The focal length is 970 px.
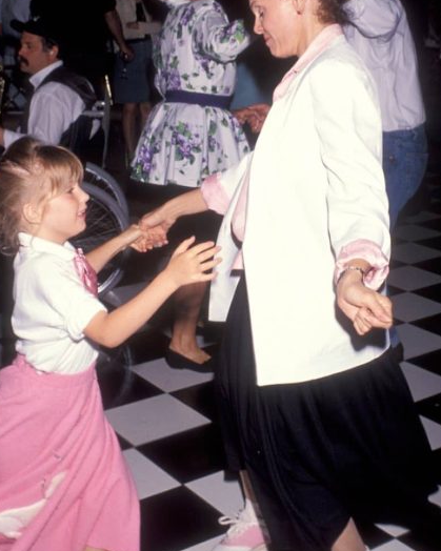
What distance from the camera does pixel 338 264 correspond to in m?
1.66

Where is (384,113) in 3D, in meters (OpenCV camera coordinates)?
(0.57, -0.56, 3.36)

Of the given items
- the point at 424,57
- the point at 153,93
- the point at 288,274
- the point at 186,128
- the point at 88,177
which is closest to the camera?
the point at 288,274

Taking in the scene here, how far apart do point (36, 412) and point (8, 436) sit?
75 millimetres

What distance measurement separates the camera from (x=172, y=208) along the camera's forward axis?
2.32 m

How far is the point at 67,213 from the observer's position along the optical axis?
2.04 m

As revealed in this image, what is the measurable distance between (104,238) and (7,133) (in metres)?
0.72

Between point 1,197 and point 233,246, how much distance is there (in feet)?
1.65

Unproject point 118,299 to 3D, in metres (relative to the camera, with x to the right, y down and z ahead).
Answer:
(-0.45, 0.10, 4.31)

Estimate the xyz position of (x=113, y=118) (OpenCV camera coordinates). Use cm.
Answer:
(-103, -151, 932)

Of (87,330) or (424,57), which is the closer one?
(87,330)

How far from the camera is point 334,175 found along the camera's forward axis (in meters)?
1.77

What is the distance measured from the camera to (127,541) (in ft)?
6.70

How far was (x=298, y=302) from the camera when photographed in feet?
6.15

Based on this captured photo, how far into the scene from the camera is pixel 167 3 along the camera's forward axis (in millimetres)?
3519

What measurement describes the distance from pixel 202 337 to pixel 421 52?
5.40 meters

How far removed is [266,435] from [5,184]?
29.8 inches

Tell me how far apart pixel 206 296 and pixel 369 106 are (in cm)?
260

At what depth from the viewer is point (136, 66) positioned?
24.4 ft

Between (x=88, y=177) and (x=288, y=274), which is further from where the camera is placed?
(x=88, y=177)

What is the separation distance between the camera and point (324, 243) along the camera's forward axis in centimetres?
186

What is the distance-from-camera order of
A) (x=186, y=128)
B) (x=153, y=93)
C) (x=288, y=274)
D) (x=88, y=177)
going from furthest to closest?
(x=153, y=93) → (x=88, y=177) → (x=186, y=128) → (x=288, y=274)
